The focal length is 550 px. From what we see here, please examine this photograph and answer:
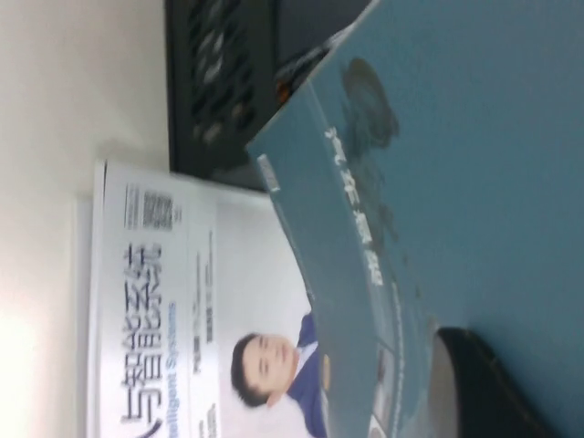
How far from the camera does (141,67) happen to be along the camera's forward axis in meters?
0.431

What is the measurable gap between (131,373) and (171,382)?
1.36 inches

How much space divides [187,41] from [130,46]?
46mm

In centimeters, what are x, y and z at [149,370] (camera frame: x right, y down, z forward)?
(-9.2, 9.5, 36.4)

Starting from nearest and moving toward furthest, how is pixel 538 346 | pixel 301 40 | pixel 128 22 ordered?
pixel 538 346 < pixel 301 40 < pixel 128 22

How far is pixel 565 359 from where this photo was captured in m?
0.088

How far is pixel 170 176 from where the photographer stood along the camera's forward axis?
0.404m

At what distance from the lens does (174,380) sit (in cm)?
37.9

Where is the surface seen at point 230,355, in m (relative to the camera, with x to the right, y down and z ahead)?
(-0.044, 0.098, 0.420)

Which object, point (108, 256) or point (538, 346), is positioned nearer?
point (538, 346)

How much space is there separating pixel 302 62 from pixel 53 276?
7.99 inches

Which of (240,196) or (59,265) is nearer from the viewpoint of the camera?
(59,265)

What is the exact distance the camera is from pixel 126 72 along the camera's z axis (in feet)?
1.374

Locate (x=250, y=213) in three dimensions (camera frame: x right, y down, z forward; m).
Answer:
(-0.032, -0.011, 0.469)

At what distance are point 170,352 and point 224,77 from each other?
0.638ft

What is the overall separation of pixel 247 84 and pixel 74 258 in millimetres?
160

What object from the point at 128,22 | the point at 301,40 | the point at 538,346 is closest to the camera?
the point at 538,346

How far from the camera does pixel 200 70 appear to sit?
40.5 centimetres

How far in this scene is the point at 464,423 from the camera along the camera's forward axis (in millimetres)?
77

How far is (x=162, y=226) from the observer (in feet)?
1.302

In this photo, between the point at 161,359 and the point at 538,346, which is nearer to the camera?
the point at 538,346

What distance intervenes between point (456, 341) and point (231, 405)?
338mm

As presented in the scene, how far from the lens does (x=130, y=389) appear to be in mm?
351
